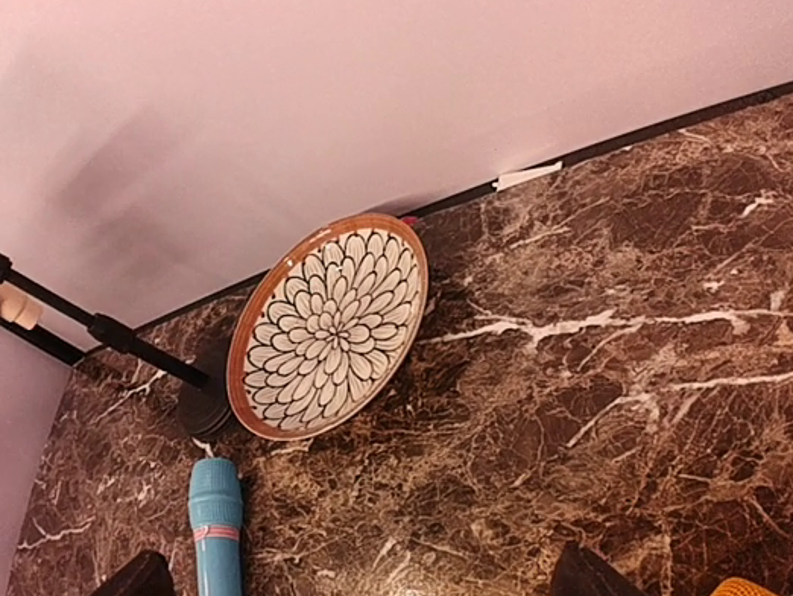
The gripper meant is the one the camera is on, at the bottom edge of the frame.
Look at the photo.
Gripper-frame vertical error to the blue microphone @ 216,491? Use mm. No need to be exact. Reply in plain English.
The up/down move of the end effector in its own frame that lines it up with the blue microphone @ 216,491 is 198 mm down.

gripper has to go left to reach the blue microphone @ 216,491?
yes

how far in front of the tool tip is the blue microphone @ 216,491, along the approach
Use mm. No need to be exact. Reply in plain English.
In the gripper's forward direction, the gap from the tips to the blue microphone @ 216,491 measures 223 mm.

